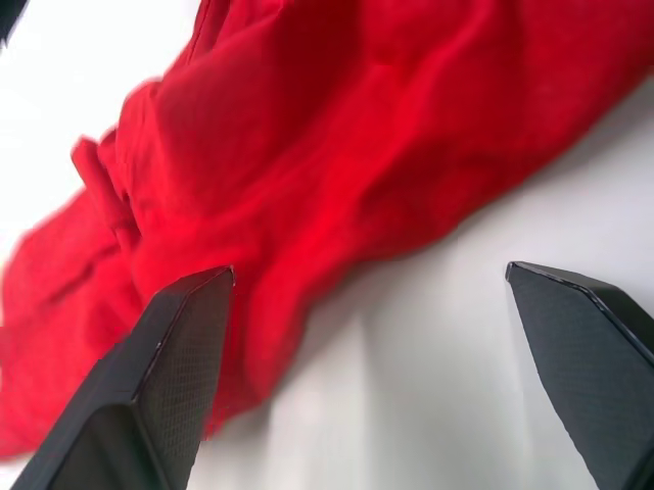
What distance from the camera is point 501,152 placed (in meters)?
0.09

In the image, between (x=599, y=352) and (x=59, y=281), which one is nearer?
(x=599, y=352)

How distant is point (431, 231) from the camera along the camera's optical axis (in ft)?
0.34

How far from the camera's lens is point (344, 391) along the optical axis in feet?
0.39

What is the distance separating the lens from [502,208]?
106 millimetres

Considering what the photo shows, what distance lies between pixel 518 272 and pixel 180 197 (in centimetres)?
9.6

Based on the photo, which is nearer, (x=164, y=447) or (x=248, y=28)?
(x=164, y=447)

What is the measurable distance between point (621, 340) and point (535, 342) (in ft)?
0.08

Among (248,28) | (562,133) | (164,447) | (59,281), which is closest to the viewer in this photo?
(164,447)

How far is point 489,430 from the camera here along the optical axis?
0.10 meters

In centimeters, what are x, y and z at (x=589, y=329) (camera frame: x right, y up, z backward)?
(4.7, -1.5, -7.1)

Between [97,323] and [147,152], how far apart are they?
0.07 meters

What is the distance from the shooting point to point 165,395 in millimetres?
63

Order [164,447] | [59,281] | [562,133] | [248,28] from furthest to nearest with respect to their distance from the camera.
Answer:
[59,281]
[248,28]
[562,133]
[164,447]

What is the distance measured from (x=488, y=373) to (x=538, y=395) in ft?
0.04

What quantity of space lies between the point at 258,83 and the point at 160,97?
0.03m

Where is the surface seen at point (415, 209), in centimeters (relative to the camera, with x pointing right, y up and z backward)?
(2.3, 0.9, -10.4)

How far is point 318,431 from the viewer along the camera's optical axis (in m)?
0.12

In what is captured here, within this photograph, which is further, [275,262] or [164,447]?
[275,262]

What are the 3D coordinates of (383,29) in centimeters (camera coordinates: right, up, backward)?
(1.6, 6.0, -11.1)

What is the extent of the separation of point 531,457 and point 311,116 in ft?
0.35

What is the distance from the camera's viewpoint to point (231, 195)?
12.1 cm

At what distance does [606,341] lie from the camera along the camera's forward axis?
6.7 cm
